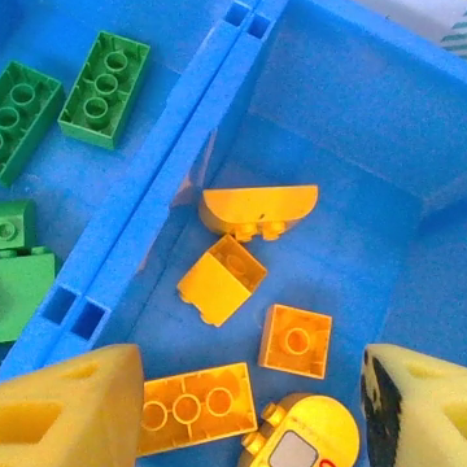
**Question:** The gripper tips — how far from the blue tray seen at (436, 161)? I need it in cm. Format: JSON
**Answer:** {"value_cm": 22.1}

